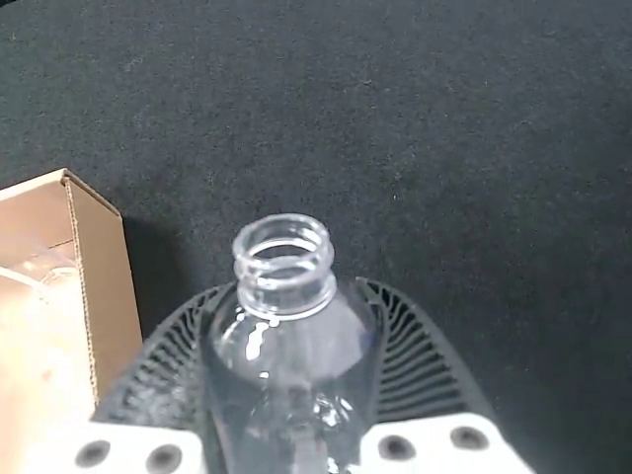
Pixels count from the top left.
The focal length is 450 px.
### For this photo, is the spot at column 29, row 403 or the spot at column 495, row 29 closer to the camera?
The spot at column 29, row 403

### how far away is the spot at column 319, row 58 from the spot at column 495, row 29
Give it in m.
Approx. 0.10 metres

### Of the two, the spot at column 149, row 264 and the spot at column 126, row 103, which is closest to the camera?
The spot at column 149, row 264

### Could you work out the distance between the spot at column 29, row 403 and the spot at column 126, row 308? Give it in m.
Approx. 0.07 metres

